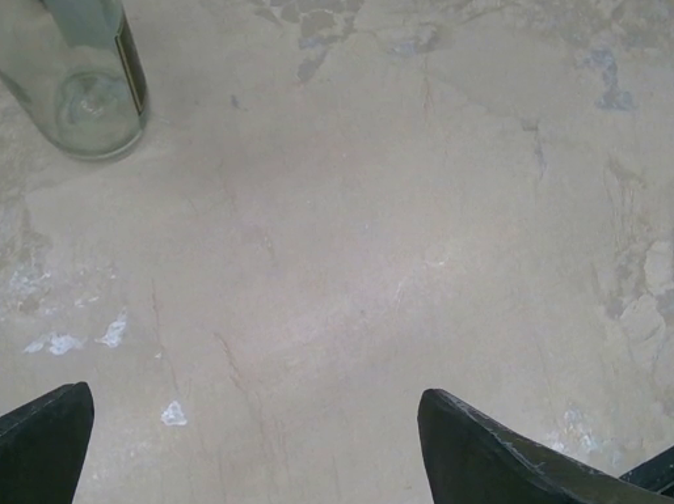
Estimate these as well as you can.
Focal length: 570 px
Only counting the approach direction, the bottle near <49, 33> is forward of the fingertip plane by 0.198 meters.
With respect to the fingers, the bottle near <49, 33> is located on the left.
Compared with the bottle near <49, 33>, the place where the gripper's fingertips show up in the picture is lower.
